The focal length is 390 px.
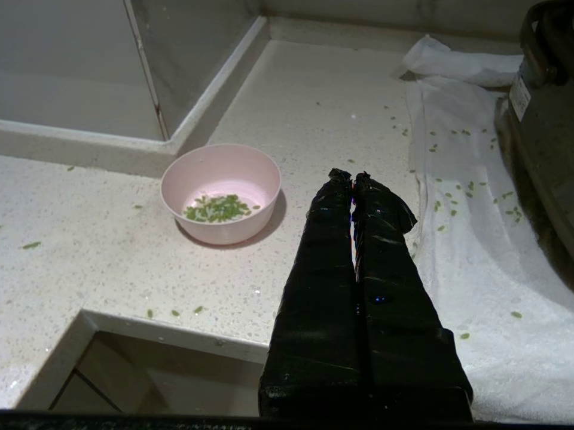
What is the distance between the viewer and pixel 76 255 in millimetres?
395

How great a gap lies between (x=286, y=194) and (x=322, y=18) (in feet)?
1.427

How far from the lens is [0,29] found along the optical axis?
392 mm

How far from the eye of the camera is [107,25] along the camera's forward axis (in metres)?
0.363

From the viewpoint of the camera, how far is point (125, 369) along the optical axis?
45.8 centimetres

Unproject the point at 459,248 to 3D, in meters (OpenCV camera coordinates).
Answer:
(0.177, 0.034, 0.385)

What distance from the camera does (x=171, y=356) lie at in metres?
0.423

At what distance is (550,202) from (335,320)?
0.371 m

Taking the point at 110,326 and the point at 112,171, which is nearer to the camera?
the point at 110,326

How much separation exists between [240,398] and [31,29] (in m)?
0.452

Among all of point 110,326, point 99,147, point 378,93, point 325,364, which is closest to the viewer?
point 325,364

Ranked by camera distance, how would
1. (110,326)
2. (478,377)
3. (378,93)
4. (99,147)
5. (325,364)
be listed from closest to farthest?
(325,364)
(478,377)
(110,326)
(99,147)
(378,93)

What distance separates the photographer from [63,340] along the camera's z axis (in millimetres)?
339

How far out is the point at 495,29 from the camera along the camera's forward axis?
0.656 metres

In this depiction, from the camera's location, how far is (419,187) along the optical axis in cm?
45.3

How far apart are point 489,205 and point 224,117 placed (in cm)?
36.8

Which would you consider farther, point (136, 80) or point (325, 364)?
point (136, 80)

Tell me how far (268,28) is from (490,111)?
0.428 meters

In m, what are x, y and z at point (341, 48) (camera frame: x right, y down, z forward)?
(0.102, -0.308, 0.717)

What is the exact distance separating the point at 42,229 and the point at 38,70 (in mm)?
163

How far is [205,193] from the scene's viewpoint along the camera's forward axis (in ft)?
1.460

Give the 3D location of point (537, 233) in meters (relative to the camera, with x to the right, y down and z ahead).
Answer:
(0.266, 0.019, 0.394)

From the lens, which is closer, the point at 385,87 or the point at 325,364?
the point at 325,364
